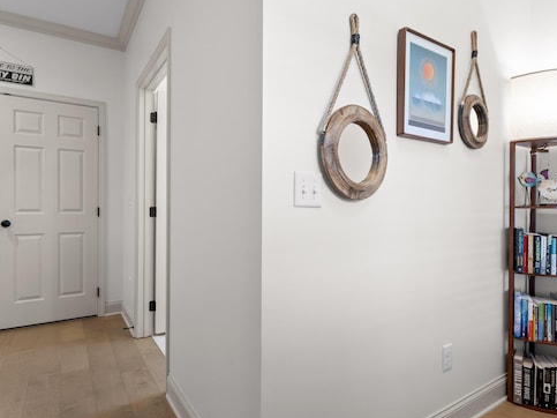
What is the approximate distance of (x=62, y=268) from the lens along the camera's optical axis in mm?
3250

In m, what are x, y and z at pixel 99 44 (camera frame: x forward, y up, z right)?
(3.33, 1.54, -1.68)

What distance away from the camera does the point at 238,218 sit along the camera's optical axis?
126 cm

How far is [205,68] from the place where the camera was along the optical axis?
1.55 meters

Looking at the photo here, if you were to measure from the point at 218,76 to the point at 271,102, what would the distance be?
42cm

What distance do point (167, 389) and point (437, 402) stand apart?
4.61 feet

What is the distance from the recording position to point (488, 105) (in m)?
1.92

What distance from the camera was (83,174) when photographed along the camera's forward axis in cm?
329

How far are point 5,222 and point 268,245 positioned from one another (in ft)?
9.59

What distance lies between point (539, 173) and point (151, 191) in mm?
2643

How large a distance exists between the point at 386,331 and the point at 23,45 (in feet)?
11.8

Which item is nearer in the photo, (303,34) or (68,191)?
(303,34)

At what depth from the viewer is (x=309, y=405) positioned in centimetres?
123

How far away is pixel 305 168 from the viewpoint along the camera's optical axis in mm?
1192

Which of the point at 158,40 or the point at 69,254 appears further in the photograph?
the point at 69,254

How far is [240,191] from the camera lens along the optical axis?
124 centimetres

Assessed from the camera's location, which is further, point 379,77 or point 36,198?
point 36,198

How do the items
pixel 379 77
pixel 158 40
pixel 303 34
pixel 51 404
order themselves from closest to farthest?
pixel 303 34, pixel 379 77, pixel 51 404, pixel 158 40

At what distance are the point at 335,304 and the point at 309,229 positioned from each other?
30 cm

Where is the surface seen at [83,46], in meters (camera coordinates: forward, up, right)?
(3.28, 1.50, -1.80)

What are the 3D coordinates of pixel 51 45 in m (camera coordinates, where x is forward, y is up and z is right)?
(3.14, 1.45, -2.01)

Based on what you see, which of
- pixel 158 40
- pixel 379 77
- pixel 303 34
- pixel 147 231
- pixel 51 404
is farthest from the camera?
pixel 147 231

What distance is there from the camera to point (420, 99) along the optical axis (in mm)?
1539
